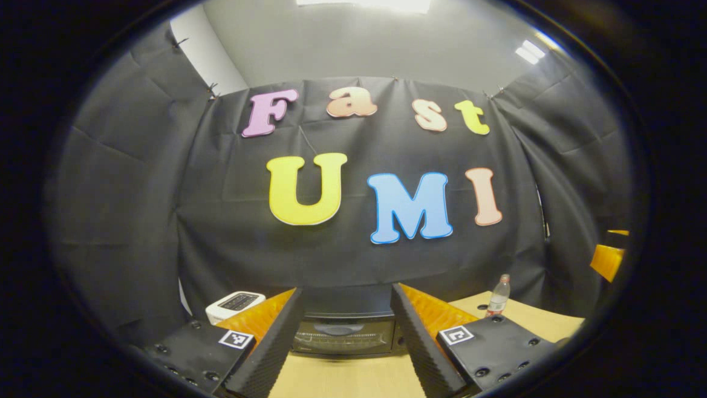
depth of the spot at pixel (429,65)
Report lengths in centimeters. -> 181.3cm.
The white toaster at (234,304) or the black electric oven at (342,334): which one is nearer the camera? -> The black electric oven.
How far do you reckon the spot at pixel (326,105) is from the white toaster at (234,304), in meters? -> 1.124m.
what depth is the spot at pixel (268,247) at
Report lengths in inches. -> 27.9in.
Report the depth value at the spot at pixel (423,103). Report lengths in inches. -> 37.5in.
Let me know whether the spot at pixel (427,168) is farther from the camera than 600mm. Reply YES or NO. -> YES.
